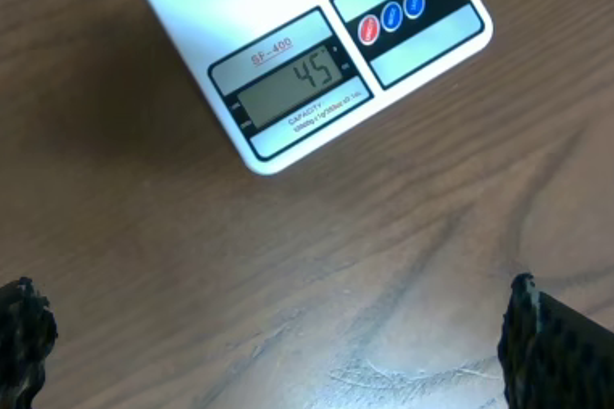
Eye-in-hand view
Input: Looking at the image, how far left or right of the fingertips is the white scale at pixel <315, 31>? Round it.
Output: 2cm right.
Input: Is the display at pixel <311, 74> on the gripper's line, within 1cm?
Options: No | Yes
Output: No
Input: depth from camera for the white scale
Options: 18cm | 27cm
Output: 27cm
